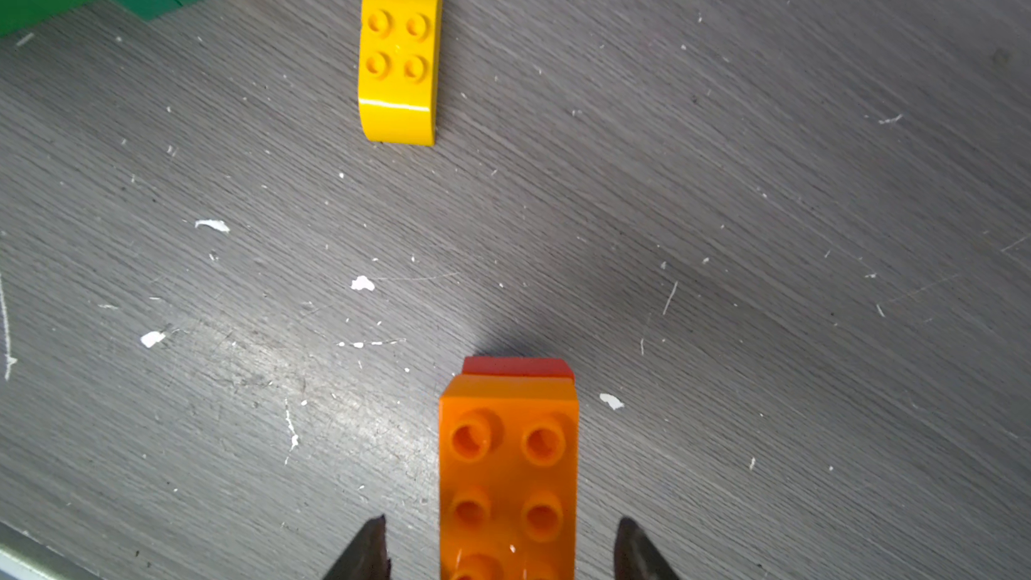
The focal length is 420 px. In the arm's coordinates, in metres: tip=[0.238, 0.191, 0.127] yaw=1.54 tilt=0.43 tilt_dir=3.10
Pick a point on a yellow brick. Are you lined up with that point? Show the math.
Yellow brick: pixel (401, 14)
Going straight down, the gripper lands at: (511, 533)
Gap right in the image ≈ -0.047 m
Gap up in the image ≈ 0.159 m
Image right, in the arm's axes = (cos(yaw), sin(yaw)) = (cos(1.54), sin(1.54)) = (0.031, 1.000)
Image up, in the arm's axes = (-sin(yaw), cos(yaw)) = (-1.000, 0.031)
Move = gap right × image right + gap up × image up = -0.047 × (0.031, 1.000) + 0.159 × (-1.000, 0.031) = (-0.160, -0.042) m
Target = tip + move = (0.238, 0.191) + (-0.160, -0.042) = (0.078, 0.149) m
Distance to move = √((-0.160)² + (-0.042)²) = 0.165 m
Lined up (within 0.02 m)? 0.165 ≥ 0.02, so no
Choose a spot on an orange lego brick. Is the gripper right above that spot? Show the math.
Orange lego brick: pixel (506, 418)
Going straight down, the gripper lands at: (511, 533)
Gap right in the image ≈ -0.002 m
Gap up in the image ≈ 0.025 m
Image right, in the arm's axes = (cos(yaw), sin(yaw)) = (cos(1.54), sin(1.54)) = (0.031, 1.000)
Image up, in the arm's axes = (-sin(yaw), cos(yaw)) = (-1.000, 0.031)
Move = gap right × image right + gap up × image up = -0.002 × (0.031, 1.000) + 0.025 × (-1.000, 0.031) = (-0.025, -0.001) m
Target = tip + move = (0.238, 0.191) + (-0.025, -0.001) = (0.213, 0.190) m
Distance to move = √((-0.025)² + (-0.001)²) = 0.025 m
Lined up (within 0.02 m)? 0.025 ≥ 0.02, so no
